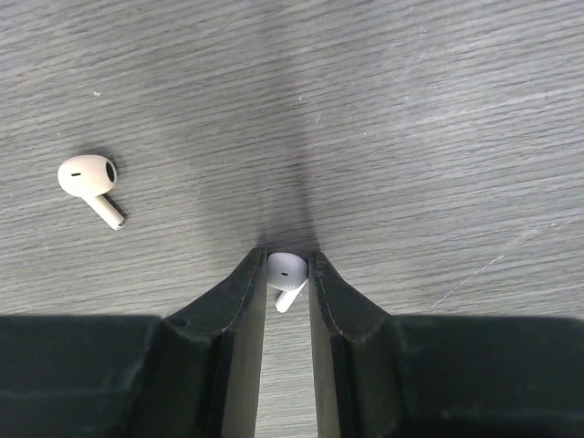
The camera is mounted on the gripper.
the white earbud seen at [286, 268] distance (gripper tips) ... 0.2 inches
